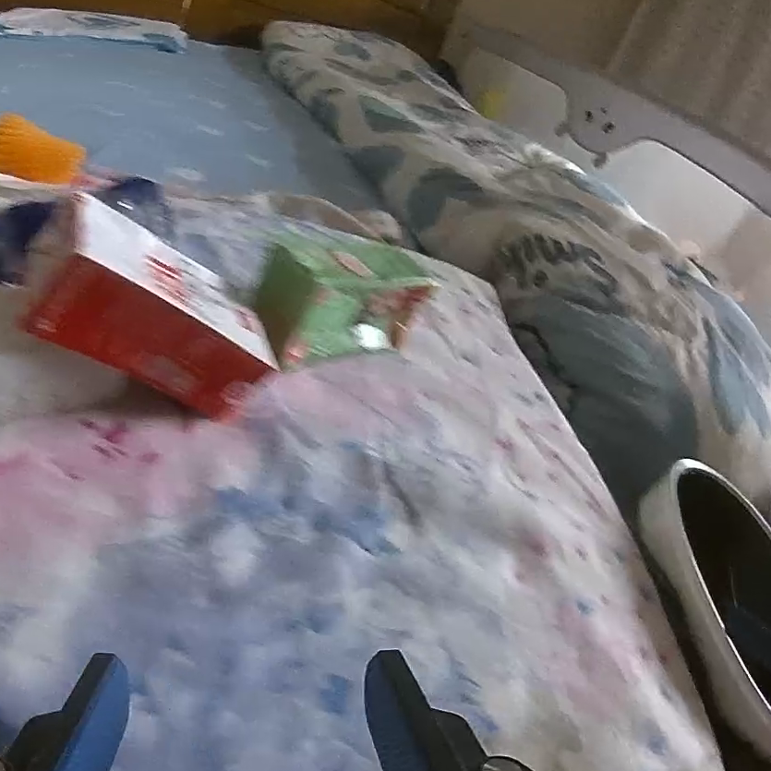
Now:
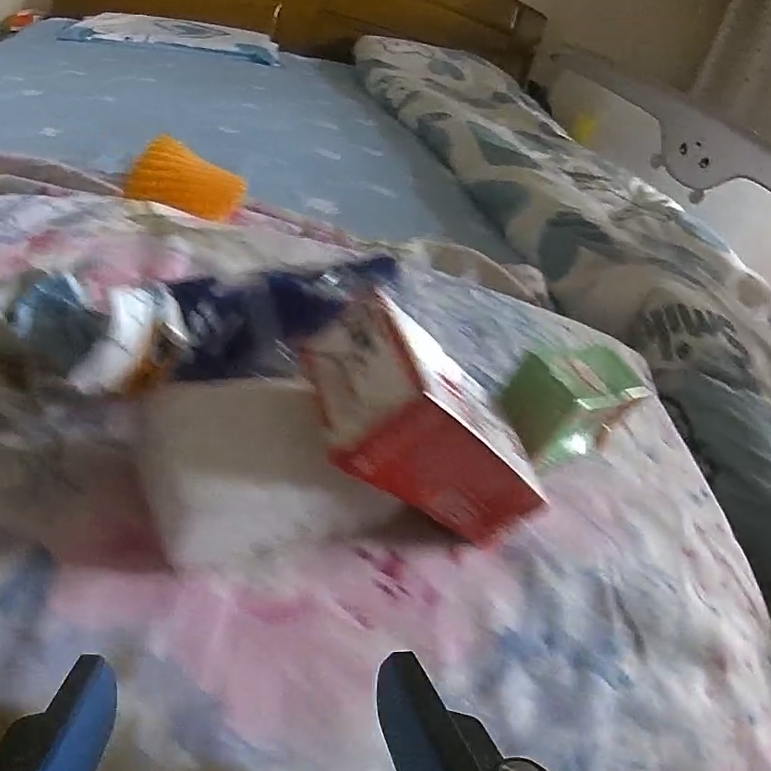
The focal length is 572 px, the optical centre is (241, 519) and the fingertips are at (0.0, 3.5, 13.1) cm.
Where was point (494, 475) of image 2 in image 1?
[198, 339]
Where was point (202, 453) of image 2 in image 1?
out of view
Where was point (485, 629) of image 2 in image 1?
[205, 487]
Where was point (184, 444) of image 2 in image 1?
out of view
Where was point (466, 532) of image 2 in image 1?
[194, 402]
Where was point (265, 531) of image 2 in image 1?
out of view
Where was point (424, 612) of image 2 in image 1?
[138, 470]
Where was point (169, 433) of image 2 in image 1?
out of view
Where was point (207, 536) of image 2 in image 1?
out of view
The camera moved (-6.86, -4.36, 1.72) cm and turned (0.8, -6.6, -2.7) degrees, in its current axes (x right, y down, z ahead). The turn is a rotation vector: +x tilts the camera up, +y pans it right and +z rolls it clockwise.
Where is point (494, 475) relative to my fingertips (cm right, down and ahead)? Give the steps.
Match in image 1: (198, 339)
Lens distortion: too large to triangulate
Depth by eye ≈ 15.8 cm
Right of the camera ≈ 7.5 cm
Down from the camera ≈ -1.3 cm
From the fingertips = (right, down, depth) - fingertips = (7.5, -1.3, 15.8) - (0.0, 3.5, 13.1) = (7.5, -4.8, 2.7) cm
Between the fingers? no
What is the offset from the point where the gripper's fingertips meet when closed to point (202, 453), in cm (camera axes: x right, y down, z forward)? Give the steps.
Match in image 1: out of view, so can't triangulate
Depth by eye ≈ 14.9 cm
Right of the camera = (x - centre x) × depth / focal length = (202 - 241) × 14.9 / 572 = -1.0 cm
Down from the camera = (y - centre y) × depth / focal length = (453 - 519) × 14.9 / 572 = -1.7 cm
From the fingertips = (right, down, depth) - fingertips = (-1.0, -1.7, 14.9) - (0.0, 3.5, 13.1) = (-1.0, -5.2, 1.8) cm
Between the fingers? no
